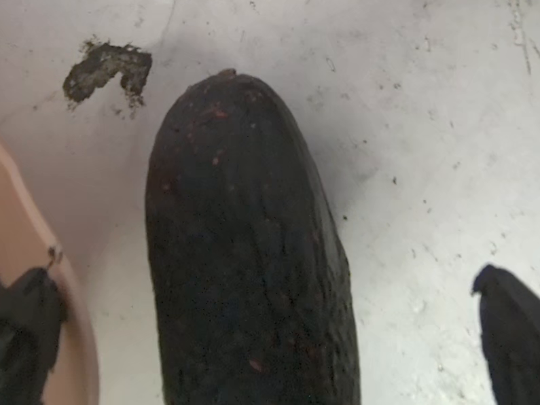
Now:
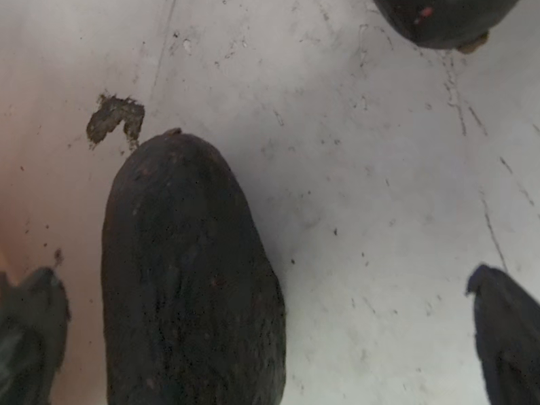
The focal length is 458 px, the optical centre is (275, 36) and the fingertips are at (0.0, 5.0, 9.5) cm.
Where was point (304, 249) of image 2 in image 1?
[359, 203]
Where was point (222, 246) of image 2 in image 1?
[312, 198]
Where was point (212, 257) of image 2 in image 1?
[308, 210]
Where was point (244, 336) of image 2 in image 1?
[342, 298]
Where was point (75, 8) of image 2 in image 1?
out of view
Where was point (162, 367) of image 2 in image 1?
[271, 340]
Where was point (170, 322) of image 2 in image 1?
[276, 285]
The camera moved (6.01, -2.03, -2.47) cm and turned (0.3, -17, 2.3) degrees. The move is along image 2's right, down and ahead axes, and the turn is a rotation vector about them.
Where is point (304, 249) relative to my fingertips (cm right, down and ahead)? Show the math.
Match in image 1: (359, 203)
Lens distortion: small
Corrected for the turn = (359, 203) rotated by (-0.3, 17, -2.3) degrees = (521, 218)
Shift in x = 521 - 304 = 217 px
Pixels from centre = 521 - 275 = 246 px
Depth = (focal length * move right - pixels from centre * move ahead) / shift = (458 * 6.01 - 246 * (-2.47)) / 217 = (2752.58 - (-607.62)) / 217 = 3360.2 / 217 = 15.5 cm
Right of the camera: about 1.0 cm
Down from the camera: about 6.7 cm
Offset = (right, down, depth) - fingertips = (1.0, 6.7, 15.5) - (0.0, 5.0, 9.5) = (1.0, 1.7, 6.0) cm
If I closed now, would that point be between the fingertips? no
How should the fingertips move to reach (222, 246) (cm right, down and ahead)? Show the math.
Match in image 1: (312, 198)
Lens distortion: small
Corrected for the turn = (312, 198) rotated by (-0.3, 17, -2.3) degrees = (464, 208)
Shift in x = 464 - 222 = 242 px
Pixels from centre = 464 - 275 = 189 px
Depth = (focal length * move right - pixels from centre * move ahead) / shift = (458 * 6.01 - 189 * (-2.47)) / 242 = (2752.58 - (-466.83)) / 242 = 3219.41 / 242 = 13.3 cm
Right of the camera: about -1.5 cm
Down from the camera: about 5.7 cm
Offset = (right, down, depth) - fingertips = (-1.5, 5.7, 13.3) - (0.0, 5.0, 9.5) = (-1.5, 0.7, 3.8) cm
If I closed now, would that point be between the fingertips? no
